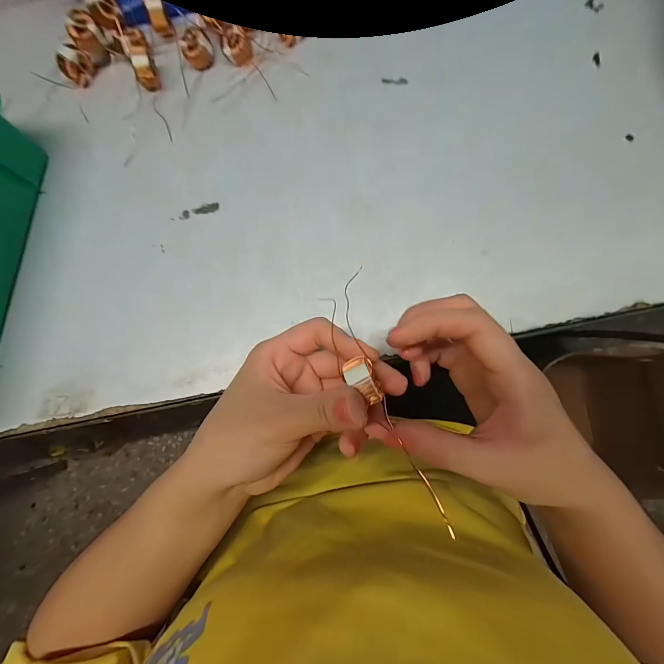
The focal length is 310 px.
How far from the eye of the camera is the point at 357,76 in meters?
0.26

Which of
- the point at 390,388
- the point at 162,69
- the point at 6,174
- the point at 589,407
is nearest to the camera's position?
the point at 390,388

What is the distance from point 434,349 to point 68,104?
1.179 ft

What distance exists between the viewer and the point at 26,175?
0.812 ft

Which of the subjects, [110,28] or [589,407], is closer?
[110,28]

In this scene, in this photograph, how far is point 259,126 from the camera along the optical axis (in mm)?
261

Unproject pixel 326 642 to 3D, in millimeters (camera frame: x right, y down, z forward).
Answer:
(-3, 154, 153)

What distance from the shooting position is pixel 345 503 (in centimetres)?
24.9

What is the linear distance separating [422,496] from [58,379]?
1.000ft

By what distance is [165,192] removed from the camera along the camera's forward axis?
25.8 centimetres

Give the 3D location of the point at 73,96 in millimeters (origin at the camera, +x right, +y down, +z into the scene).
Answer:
(-217, -198, 260)

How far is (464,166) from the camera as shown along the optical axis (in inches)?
10.32

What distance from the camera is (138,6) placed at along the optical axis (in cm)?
25.4

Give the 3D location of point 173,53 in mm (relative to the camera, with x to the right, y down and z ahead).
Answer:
(-137, -241, 268)

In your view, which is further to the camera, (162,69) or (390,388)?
(162,69)

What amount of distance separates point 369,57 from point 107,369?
1.075ft

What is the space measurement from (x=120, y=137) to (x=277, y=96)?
14.0 cm

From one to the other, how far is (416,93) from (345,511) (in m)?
0.34

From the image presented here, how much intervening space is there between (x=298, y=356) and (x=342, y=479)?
144 millimetres

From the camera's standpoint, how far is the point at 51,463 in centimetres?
92.4

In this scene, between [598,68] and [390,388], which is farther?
[598,68]

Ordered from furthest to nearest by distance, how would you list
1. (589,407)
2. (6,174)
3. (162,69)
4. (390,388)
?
1. (589,407)
2. (162,69)
3. (6,174)
4. (390,388)

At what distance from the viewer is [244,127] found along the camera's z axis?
0.858ft
